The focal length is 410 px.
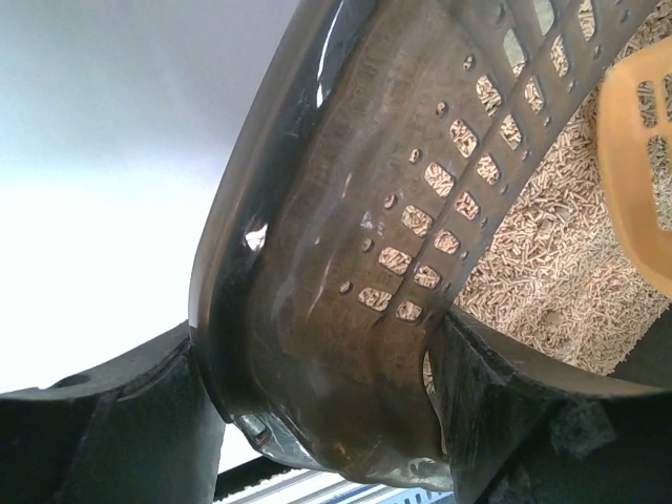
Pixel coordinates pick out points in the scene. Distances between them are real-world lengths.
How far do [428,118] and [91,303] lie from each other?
0.20 metres

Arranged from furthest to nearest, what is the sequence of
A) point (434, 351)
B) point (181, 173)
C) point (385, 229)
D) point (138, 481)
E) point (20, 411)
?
point (181, 173) → point (434, 351) → point (385, 229) → point (138, 481) → point (20, 411)

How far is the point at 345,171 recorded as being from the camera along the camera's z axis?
0.283 feet

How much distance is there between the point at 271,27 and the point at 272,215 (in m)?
0.13

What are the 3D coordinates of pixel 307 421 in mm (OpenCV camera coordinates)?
(-8, 44, 106)

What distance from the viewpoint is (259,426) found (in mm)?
106

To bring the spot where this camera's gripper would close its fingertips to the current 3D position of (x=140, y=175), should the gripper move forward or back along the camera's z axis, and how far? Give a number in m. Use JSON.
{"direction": "forward", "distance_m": 0.037}

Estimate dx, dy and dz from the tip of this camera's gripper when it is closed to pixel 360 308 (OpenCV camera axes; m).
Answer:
(0.008, -0.004, -0.045)

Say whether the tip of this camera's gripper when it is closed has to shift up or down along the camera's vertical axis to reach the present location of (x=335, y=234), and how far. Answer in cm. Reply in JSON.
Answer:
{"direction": "up", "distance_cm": 2.3}

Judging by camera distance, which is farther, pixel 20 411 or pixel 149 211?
pixel 149 211

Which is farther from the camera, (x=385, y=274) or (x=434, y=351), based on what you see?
(x=434, y=351)

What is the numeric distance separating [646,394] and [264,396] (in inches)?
3.11

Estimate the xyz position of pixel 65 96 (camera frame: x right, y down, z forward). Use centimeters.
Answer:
(-11.1, -6.4, 16.4)

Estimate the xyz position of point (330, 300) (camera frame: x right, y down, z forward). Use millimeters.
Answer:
(-2, 12, 99)

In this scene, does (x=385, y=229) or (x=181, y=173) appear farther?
(x=181, y=173)

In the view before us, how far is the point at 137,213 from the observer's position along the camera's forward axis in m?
0.19

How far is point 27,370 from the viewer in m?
0.21

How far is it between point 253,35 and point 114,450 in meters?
0.17

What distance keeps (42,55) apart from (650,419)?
0.21 meters

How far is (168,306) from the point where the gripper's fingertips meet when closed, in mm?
115

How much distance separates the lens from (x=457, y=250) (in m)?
0.11

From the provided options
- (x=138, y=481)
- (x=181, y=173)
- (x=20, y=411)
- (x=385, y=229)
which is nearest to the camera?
(x=20, y=411)

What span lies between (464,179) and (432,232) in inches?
0.62

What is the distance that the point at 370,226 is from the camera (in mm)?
96

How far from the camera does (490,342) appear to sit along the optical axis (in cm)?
9.6

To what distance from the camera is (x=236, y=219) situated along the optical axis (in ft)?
0.26

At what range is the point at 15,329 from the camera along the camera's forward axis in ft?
0.66
